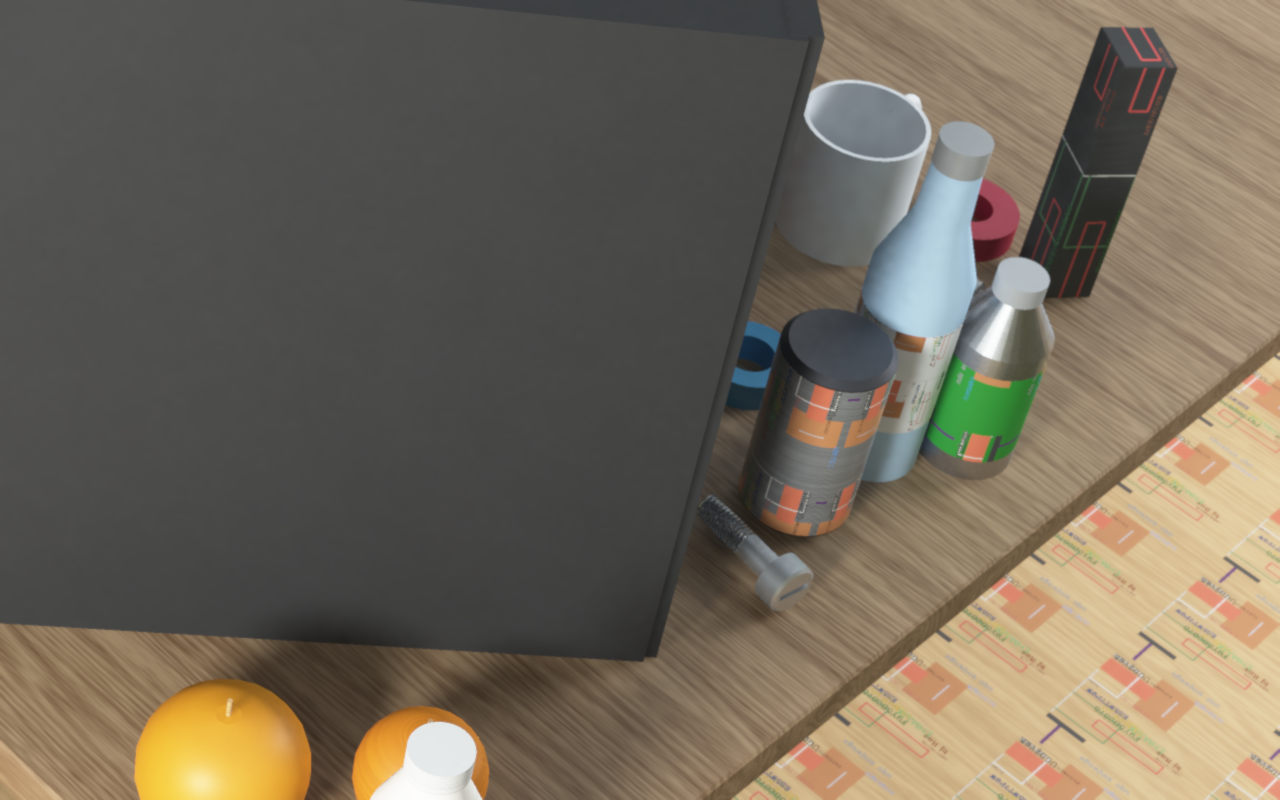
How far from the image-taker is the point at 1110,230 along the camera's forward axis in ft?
5.44

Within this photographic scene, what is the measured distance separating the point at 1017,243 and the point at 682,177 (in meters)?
0.59

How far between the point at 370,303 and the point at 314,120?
0.11m

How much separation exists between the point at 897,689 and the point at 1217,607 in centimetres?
35.7

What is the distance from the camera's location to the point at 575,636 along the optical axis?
138.5cm

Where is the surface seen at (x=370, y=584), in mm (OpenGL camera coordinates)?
(-138, -94, -1346)

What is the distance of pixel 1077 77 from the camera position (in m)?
1.88

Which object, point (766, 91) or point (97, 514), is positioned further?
point (97, 514)

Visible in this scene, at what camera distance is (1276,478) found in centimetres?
265.8

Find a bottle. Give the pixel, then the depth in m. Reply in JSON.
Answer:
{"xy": [992, 375], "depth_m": 1.496}

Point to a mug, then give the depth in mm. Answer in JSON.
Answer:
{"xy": [847, 186], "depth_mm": 1633}

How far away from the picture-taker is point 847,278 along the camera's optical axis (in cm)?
166.8

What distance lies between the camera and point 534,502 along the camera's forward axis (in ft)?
4.31

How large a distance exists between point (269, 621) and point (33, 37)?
1.239 ft

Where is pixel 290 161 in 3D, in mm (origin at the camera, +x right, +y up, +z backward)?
(-153, 104, -1153)

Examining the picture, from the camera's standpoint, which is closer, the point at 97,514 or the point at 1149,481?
the point at 97,514

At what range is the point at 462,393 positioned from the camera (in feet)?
4.13

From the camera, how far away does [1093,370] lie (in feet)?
5.39

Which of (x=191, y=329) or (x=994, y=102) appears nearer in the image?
(x=191, y=329)
